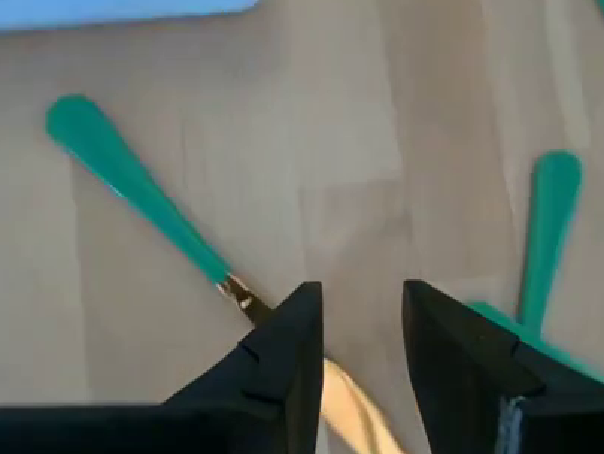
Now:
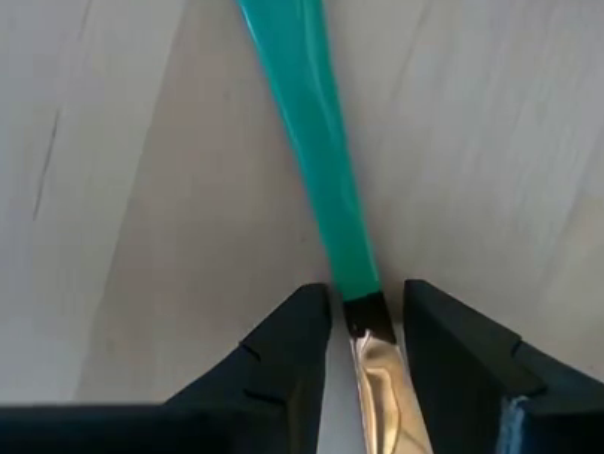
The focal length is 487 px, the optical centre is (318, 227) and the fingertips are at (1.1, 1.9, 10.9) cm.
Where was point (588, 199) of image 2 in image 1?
[305, 191]
